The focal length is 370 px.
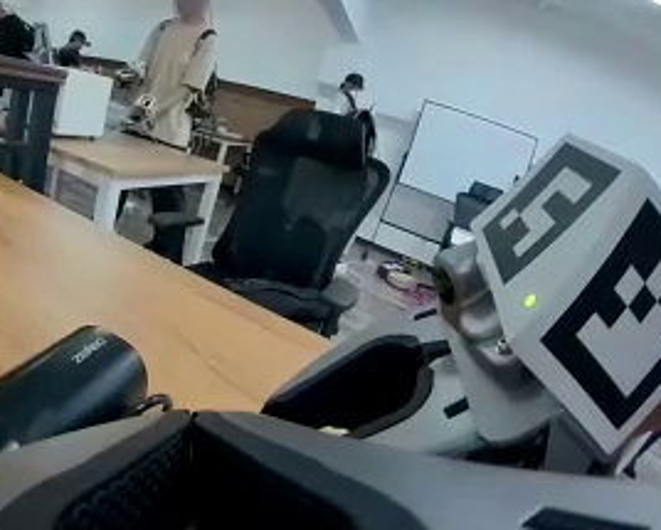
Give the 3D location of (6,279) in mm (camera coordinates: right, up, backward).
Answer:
(-327, -23, -287)

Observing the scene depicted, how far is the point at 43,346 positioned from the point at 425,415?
0.943 ft

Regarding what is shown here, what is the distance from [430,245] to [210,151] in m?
2.632

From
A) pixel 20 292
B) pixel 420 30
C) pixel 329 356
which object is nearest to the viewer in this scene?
pixel 329 356

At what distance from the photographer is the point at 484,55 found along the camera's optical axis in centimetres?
364.5

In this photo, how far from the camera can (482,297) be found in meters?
0.160

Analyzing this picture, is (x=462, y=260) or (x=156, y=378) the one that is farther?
(x=156, y=378)

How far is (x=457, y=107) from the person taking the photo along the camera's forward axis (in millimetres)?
3809

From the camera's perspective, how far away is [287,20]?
12.480 ft

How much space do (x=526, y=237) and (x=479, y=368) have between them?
0.049 metres

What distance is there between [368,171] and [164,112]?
1.105m

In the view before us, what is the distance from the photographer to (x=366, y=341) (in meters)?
0.210

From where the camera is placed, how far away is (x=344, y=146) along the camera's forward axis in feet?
4.052

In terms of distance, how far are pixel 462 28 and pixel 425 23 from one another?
1.245 ft

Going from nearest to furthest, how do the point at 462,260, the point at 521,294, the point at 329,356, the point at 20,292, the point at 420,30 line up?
the point at 521,294 < the point at 462,260 < the point at 329,356 < the point at 20,292 < the point at 420,30

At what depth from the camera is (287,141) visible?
1.289 m

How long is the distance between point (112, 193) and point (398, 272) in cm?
310.1

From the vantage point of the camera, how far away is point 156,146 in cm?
155.1

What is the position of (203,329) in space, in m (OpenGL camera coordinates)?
(-0.132, -0.071, -0.384)

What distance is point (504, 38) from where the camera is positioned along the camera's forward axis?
356.5 cm

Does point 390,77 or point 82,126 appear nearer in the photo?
point 82,126

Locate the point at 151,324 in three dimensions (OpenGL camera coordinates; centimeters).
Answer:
(-17.7, -6.4, -34.8)

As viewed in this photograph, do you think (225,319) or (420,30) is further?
(420,30)
